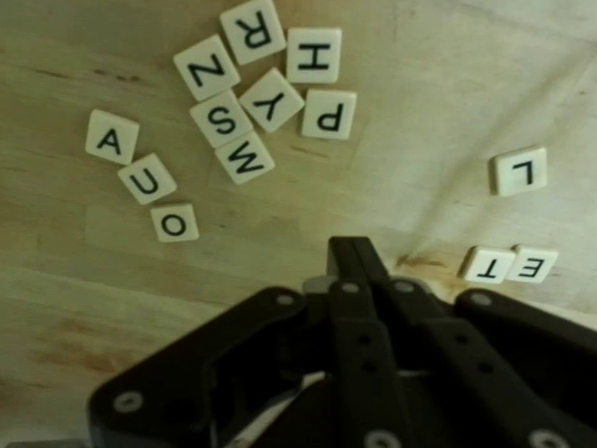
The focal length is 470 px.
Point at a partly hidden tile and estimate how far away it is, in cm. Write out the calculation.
Location: (272, 101)
Opposite edges: (253, 117), (290, 85)
Apparent size = √((290 − 253)² + (117 − 85)²) = 49 px
Physical size ≈ 1.9 cm
Distance = focal length × physical size ÷ apparent size = 470 × 1.9 ÷ 49 = 18.2 cm
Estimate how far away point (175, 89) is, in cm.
17.9
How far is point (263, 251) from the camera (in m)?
0.223
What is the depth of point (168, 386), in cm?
9.0
